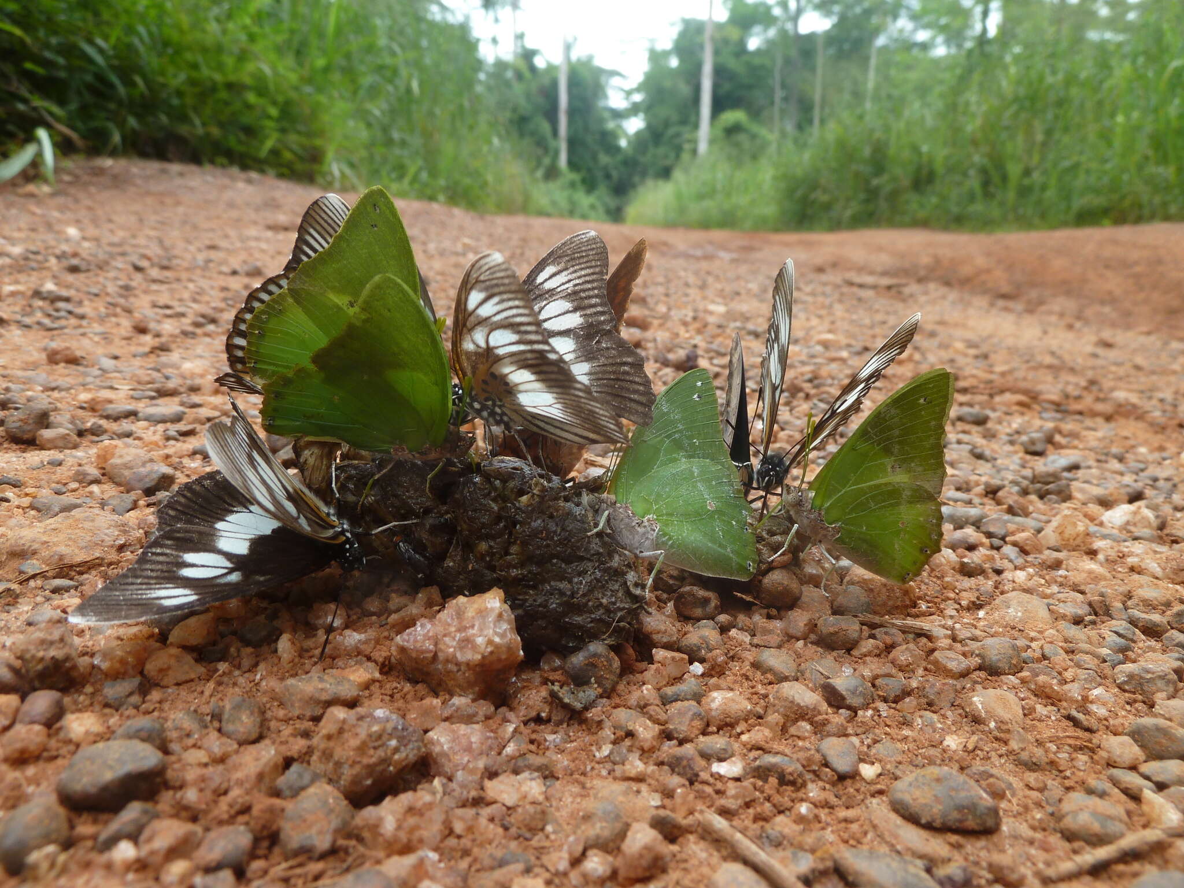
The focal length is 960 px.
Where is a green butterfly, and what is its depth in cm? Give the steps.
Pixel: (352, 342)
Edges: (344, 441), (361, 195)
Size in pixels = √((361 - 344)² + (441 - 195)²) = 247 px
Real size ≈ 4.5 cm
Depth = focal length × real size / size in pixels = 960 × 4.5 / 247 = 17.5 cm
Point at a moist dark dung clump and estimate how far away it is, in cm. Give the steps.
Pixel: (501, 543)
Edges: (340, 469), (638, 606)
Size in pixels = √((638 - 340)² + (606 - 469)²) = 328 px
Real size ≈ 6.5 cm
Depth = focal length × real size / size in pixels = 960 × 6.5 / 328 = 19.0 cm
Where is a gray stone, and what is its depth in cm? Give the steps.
Pixel: (111, 776)
Edges: (57, 788), (163, 761)
Size in pixels = √((163 - 57)² + (788 - 761)²) = 109 px
Real size ≈ 1.7 cm
Depth = focal length × real size / size in pixels = 960 × 1.7 / 109 = 15.0 cm
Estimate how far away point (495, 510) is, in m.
0.188
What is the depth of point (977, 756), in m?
0.174
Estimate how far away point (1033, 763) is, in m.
0.172
